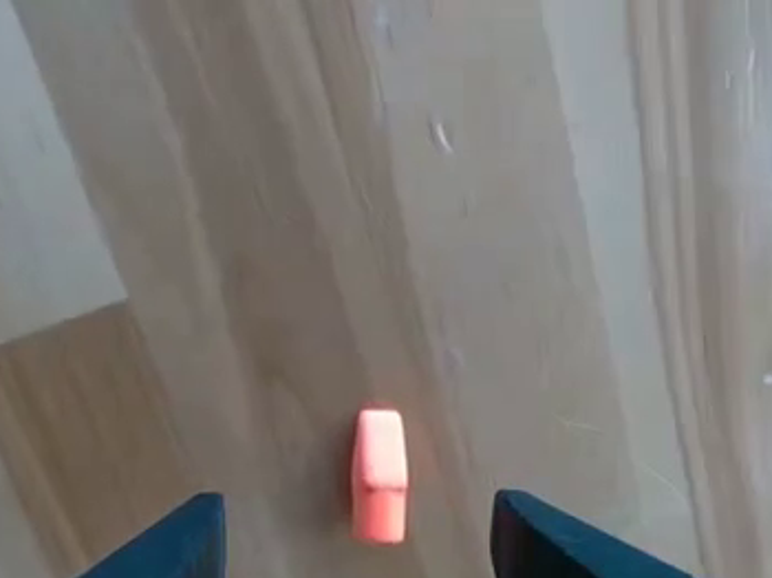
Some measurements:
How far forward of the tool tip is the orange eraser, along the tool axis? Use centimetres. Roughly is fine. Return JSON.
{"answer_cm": 3}
